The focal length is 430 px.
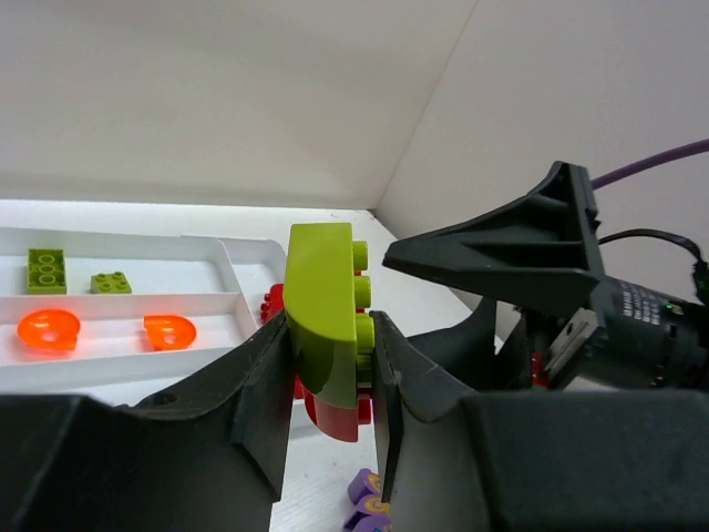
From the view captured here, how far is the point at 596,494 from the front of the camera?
0.096 ft

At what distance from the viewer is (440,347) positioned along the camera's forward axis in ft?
0.826

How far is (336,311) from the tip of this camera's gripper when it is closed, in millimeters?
37

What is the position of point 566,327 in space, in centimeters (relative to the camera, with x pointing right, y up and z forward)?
(9.5, -2.5, 19.5)

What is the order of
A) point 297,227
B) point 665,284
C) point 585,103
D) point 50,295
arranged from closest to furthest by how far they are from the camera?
1. point 297,227
2. point 50,295
3. point 665,284
4. point 585,103

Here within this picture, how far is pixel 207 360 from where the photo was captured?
423mm

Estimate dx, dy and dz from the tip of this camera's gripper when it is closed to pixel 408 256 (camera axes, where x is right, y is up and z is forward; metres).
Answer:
(0.027, 0.023, 0.032)

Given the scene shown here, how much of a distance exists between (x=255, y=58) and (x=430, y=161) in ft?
1.288

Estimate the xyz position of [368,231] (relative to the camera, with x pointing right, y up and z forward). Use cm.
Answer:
(2.3, 8.1, 85.1)

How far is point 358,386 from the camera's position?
0.125 meters

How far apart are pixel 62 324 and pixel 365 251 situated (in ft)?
1.233

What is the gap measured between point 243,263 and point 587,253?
1.614 ft

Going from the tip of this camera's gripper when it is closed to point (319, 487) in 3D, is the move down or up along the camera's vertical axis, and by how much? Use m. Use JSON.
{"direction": "down", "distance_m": 0.176}

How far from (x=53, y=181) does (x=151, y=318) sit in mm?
280

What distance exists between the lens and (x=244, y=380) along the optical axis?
84 mm

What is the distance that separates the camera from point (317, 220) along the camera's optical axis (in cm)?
80.4

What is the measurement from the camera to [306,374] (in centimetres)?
12.4

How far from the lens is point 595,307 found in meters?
0.184

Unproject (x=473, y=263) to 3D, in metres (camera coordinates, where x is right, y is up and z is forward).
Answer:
(0.050, 0.004, 0.184)

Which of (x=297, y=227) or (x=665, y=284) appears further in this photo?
(x=665, y=284)

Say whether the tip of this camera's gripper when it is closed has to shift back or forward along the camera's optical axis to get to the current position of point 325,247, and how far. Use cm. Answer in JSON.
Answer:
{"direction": "back", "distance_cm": 2.0}

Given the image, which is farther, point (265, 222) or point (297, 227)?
point (265, 222)

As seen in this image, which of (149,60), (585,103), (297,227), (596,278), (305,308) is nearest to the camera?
(305,308)

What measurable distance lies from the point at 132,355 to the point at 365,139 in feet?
1.936

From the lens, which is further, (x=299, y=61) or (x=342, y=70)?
(x=342, y=70)

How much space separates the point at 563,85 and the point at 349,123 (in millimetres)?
351

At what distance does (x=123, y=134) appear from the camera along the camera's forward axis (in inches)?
22.49
